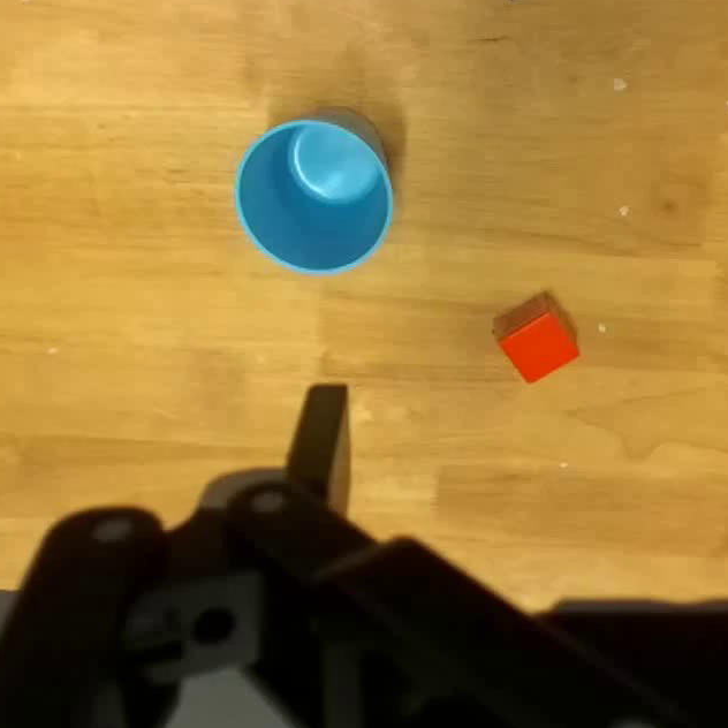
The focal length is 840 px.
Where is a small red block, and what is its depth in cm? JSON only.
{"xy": [539, 344], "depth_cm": 51.9}
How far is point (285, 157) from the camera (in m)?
0.490
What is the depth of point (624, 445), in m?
0.573
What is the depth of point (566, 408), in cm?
56.2
